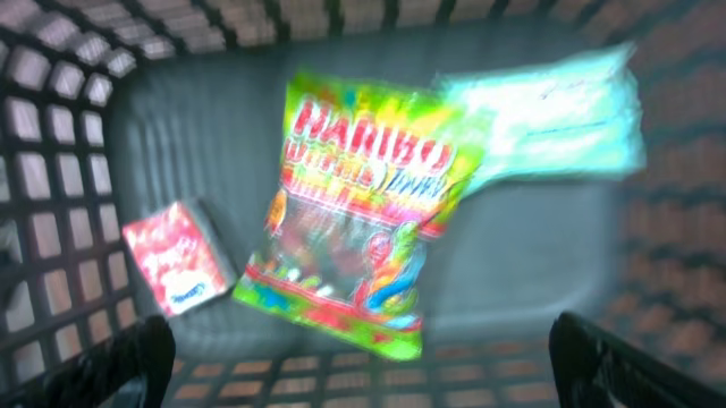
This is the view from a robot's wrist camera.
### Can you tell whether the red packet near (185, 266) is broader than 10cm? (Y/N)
N

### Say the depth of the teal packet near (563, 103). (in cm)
approximately 24.0cm

